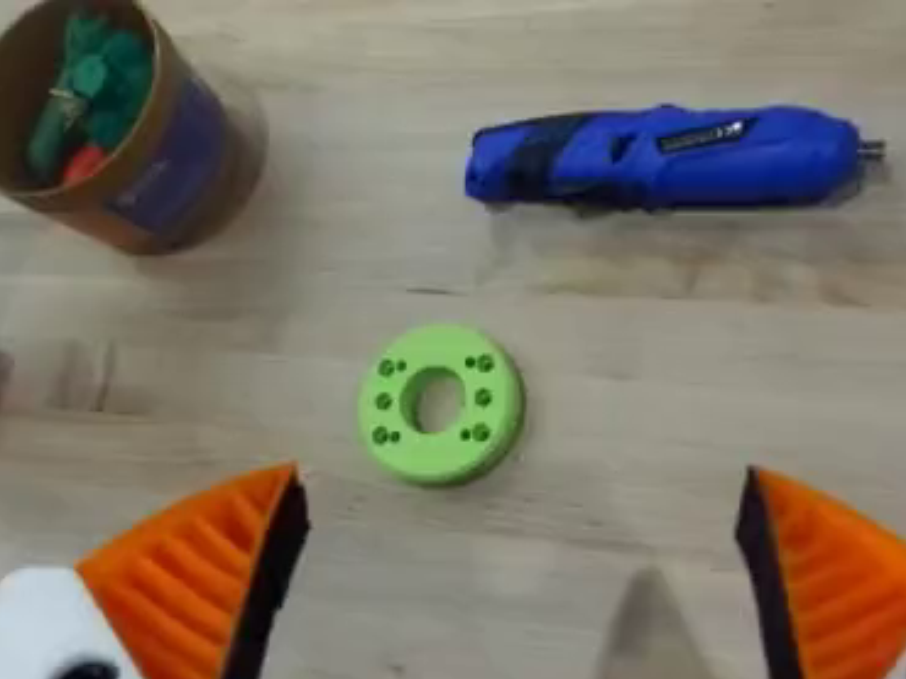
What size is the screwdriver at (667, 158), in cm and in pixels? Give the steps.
True span ~ 20.6 cm
Opposite edges: (468, 158), (865, 158)
Apparent span = 865 - 468 = 397 px
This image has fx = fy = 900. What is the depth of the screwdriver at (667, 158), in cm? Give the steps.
Distance = focal length * true span / apparent span = 900 * 20.6 / 397 = 46.7 cm
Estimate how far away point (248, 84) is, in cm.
60.5
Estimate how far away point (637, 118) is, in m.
0.470
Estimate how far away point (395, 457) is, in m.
0.481
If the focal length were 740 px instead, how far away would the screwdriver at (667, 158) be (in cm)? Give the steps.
Distance = focal length * true span / apparent span = 740 * 20.6 / 397 = 38.4 cm
